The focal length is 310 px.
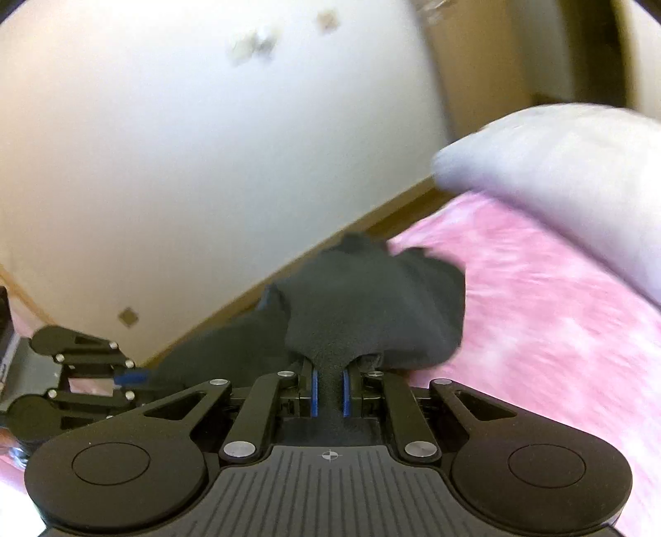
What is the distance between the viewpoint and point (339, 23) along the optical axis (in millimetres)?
877

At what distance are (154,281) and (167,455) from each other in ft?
4.585

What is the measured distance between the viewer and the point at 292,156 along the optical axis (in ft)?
3.808

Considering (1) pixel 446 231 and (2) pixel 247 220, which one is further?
(2) pixel 247 220

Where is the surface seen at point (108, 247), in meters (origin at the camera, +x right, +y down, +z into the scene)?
(-0.950, -0.163, 1.030)

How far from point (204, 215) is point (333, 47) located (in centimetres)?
86.3

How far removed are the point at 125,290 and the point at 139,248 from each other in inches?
9.14

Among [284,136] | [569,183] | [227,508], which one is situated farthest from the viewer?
[284,136]

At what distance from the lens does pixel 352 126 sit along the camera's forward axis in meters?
1.173

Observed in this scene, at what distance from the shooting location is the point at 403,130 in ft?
4.134

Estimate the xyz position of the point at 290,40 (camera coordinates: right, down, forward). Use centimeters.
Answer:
(-16.5, -92.3, 86.9)

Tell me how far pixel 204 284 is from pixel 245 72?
932mm

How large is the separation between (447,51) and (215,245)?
136.9cm

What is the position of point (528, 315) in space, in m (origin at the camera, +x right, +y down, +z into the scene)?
(0.251, 0.038, 0.338)

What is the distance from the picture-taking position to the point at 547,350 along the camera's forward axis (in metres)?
0.298

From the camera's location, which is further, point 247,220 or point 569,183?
point 247,220

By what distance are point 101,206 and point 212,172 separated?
1.599ft

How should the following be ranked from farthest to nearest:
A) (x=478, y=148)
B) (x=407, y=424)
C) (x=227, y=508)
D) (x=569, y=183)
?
(x=478, y=148)
(x=569, y=183)
(x=407, y=424)
(x=227, y=508)

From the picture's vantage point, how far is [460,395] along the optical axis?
8.0cm

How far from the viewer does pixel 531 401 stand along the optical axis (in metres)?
0.267

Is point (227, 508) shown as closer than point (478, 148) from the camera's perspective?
Yes

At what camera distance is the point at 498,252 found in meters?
0.423

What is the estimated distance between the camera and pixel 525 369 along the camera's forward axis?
29.5 cm
